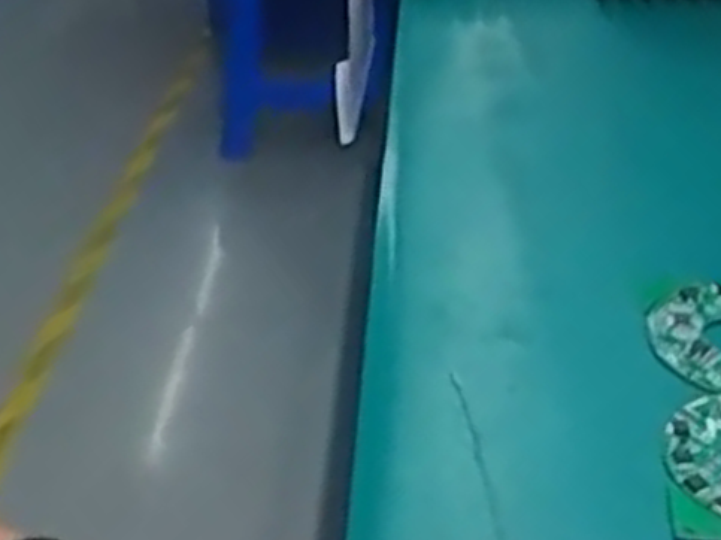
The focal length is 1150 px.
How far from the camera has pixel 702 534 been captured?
1.196 ft

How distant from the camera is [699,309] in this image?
18.45 inches

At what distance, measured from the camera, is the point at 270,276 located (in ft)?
7.107

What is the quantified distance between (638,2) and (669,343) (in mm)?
395

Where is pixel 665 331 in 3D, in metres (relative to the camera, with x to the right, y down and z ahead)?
(0.121, 0.025, 0.453)

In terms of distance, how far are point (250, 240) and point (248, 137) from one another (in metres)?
0.198

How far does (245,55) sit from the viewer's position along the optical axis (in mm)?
2065

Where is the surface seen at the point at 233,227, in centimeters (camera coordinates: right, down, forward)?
(-24.4, -8.4, 224.5)

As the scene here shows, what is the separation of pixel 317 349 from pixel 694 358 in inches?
65.30

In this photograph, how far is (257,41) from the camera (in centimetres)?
200.5

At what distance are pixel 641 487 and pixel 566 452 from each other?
3.4 cm

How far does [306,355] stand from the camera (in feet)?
6.882

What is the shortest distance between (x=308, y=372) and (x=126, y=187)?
1.527ft

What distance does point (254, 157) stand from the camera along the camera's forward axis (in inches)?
86.78

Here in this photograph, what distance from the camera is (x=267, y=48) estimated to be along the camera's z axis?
1.978 meters

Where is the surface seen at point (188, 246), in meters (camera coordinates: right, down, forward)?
(-0.341, -0.048, 2.331)

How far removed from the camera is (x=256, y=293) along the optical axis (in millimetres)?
2188

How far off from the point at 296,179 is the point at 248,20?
0.302 metres
